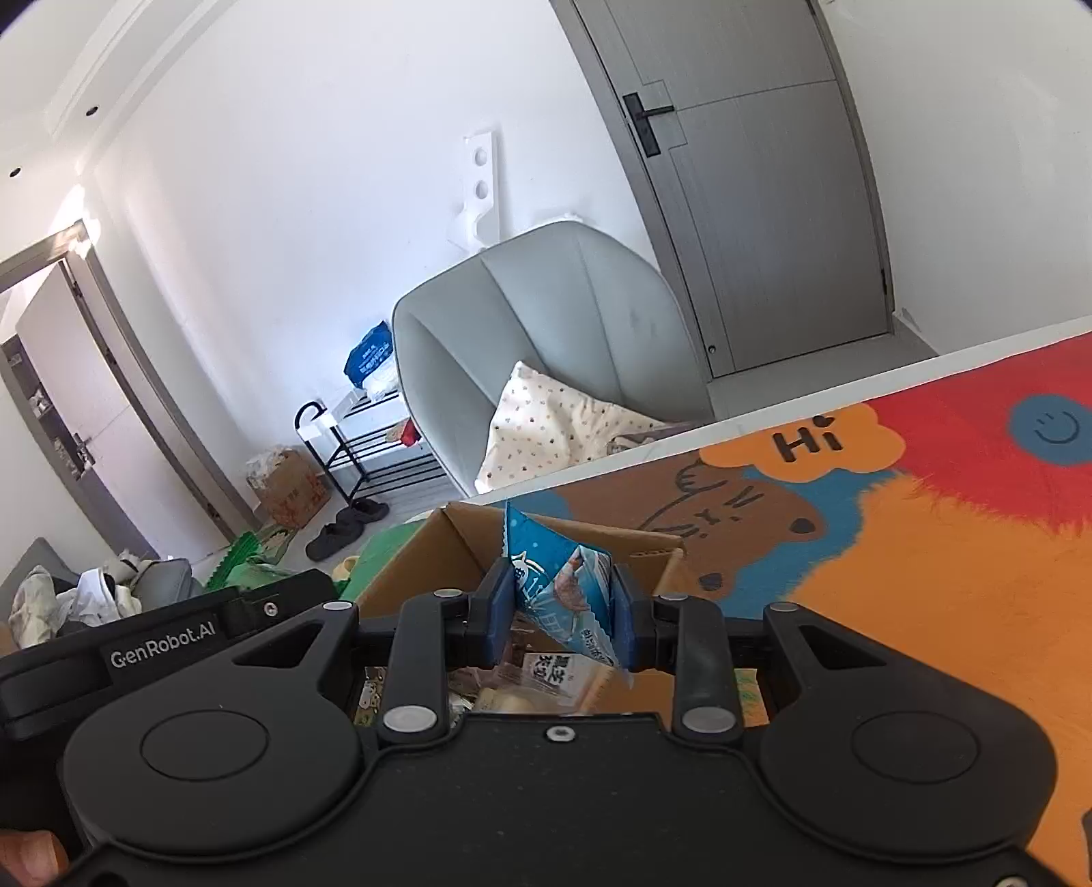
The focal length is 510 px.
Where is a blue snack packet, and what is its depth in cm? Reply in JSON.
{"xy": [563, 577], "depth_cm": 12.4}
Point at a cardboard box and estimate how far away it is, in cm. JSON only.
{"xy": [293, 490], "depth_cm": 220.8}
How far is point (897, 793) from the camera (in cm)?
3.7
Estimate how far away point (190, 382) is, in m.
2.07
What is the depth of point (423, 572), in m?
0.28
